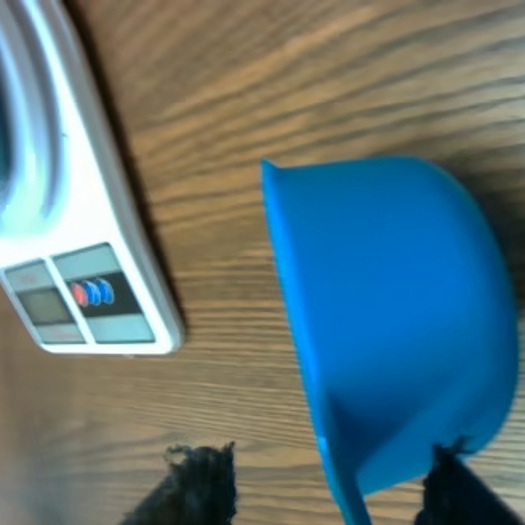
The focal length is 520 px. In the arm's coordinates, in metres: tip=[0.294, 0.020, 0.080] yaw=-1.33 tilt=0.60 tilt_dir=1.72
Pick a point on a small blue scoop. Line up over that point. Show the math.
Small blue scoop: at (397, 295)
Where the gripper would land: (364, 445)
Gap right in the picture ≈ -0.002 m
Gap up in the picture ≈ 0.027 m
Picture right, in the arm's axes = (cos(yaw), sin(yaw)) = (cos(-1.33), sin(-1.33)) = (0.238, -0.971)
Picture up, in the arm's axes = (-sin(yaw), cos(yaw)) = (0.971, 0.238)
Move = gap right × picture right + gap up × picture up = -0.002 × (0.238, -0.971) + 0.027 × (0.971, 0.238) = (0.026, 0.008) m
Goal = tip + move = (0.294, 0.020) + (0.026, 0.008) = (0.320, 0.028) m
Distance to move = √(0.026² + 0.008²) = 0.027 m
Lined up already (within 0.02 m)? 0.027 ≥ 0.02, so no
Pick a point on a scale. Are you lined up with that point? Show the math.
Scale: at (74, 263)
Where the gripper would land: (364, 445)
Gap right in the picture ≈ -0.213 m
Gap up in the picture ≈ -0.022 m (measured in the arm's xy plane; from this camera angle, the point appears above the landing spot)
Picture right, in the arm's axes = (cos(yaw), sin(yaw)) = (cos(-1.33), sin(-1.33)) = (0.238, -0.971)
Picture up, in the arm's axes = (-sin(yaw), cos(yaw)) = (0.971, 0.238)
Move = gap right × picture right + gap up × picture up = -0.213 × (0.238, -0.971) + (-0.022) × (0.971, 0.238) = (-0.072, 0.202) m
Goal = tip + move = (0.294, 0.020) + (-0.072, 0.202) = (0.222, 0.222) m
Distance to move = √((-0.072)² + 0.202²) = 0.214 m
Lined up (within 0.02 m)? 0.214 ≥ 0.02, so no
